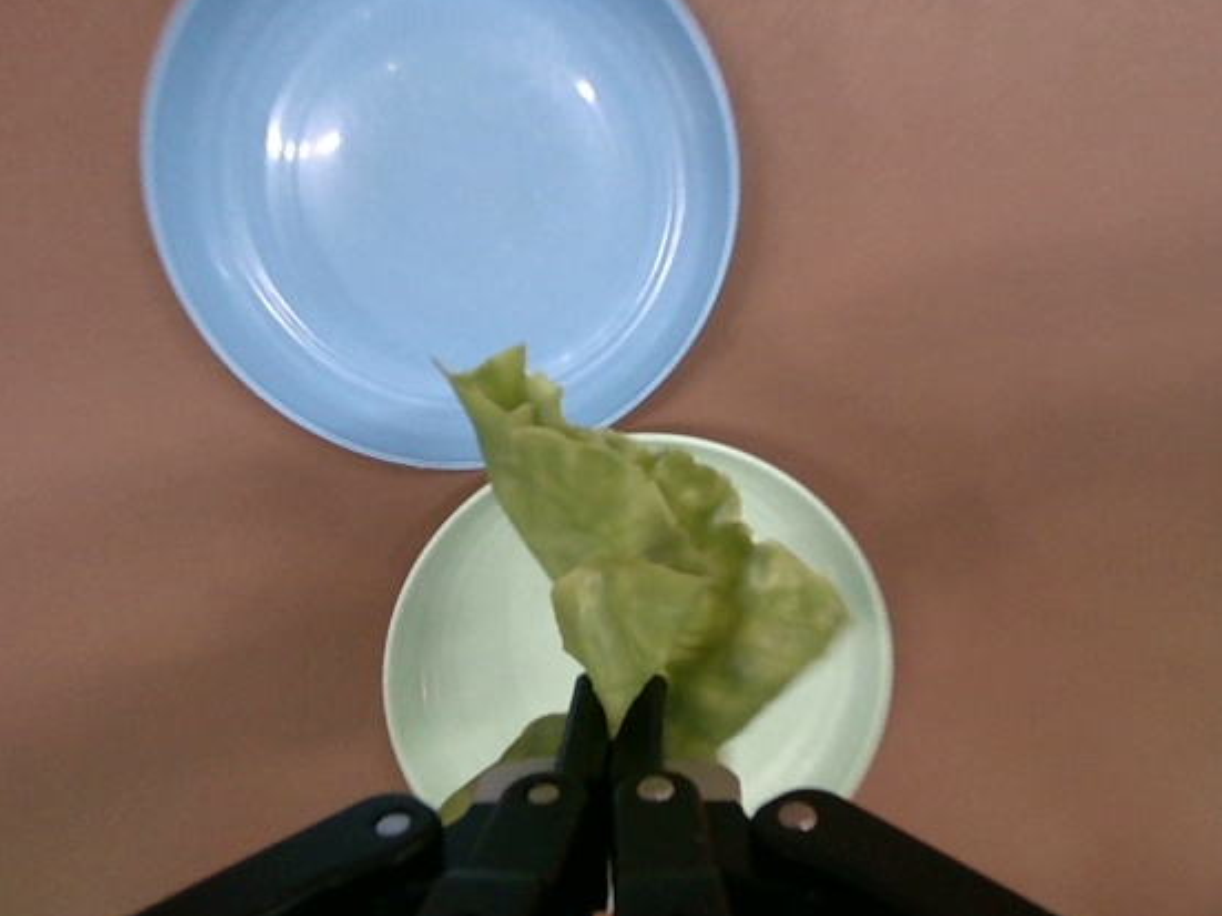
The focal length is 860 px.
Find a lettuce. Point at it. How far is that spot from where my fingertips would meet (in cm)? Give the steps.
Where the fingertips would meet: at (621, 715), depth ≈ 16.4 cm
Lettuce: at (668, 588), depth ≈ 14.3 cm
Forward = object depth - fingertip depth = 14.3 - 16.4 = -2.1 cm
Right of the fingertips ≈ 0.9 cm
Down from the fingertips ≈ -2.9 cm
Distance = √(forward² + right² + down²) = √((-2.1)² + 0.9² + (-2.9)²) = 3.7 cm
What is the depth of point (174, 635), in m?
0.32
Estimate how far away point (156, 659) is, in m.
0.32
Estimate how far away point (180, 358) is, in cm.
29.7
